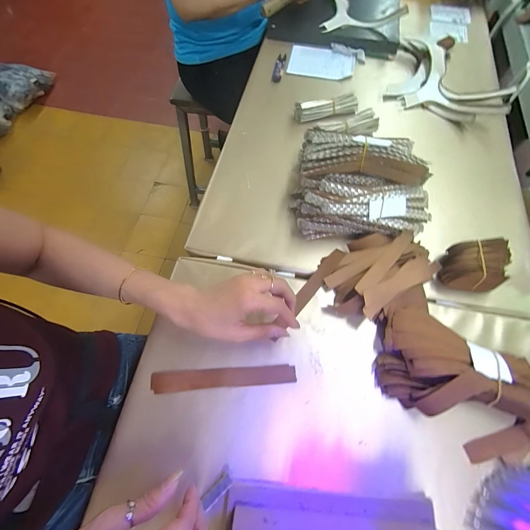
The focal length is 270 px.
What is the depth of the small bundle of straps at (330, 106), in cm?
50.5
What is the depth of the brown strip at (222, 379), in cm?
32.6
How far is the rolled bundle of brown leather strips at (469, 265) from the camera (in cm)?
36.7
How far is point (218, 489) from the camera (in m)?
0.273
